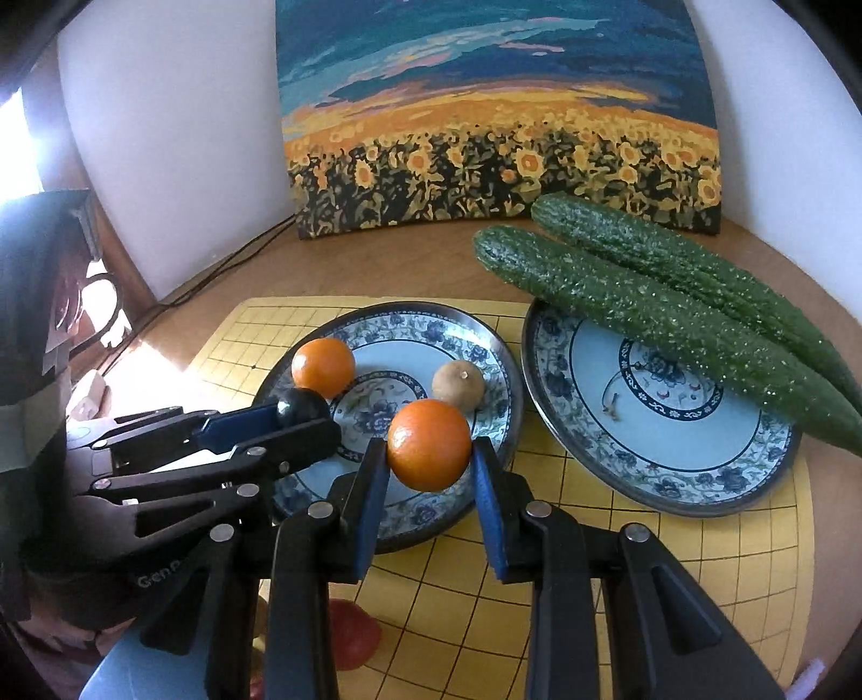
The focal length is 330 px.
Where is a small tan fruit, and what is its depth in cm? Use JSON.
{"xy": [459, 385], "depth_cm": 14.4}
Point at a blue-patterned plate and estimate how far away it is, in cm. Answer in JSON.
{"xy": [399, 343], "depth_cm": 19.8}
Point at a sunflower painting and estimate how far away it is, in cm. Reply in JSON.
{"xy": [420, 110], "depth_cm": 26.2}
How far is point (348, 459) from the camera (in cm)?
15.2
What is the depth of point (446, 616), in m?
0.10
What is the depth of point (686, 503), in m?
0.09
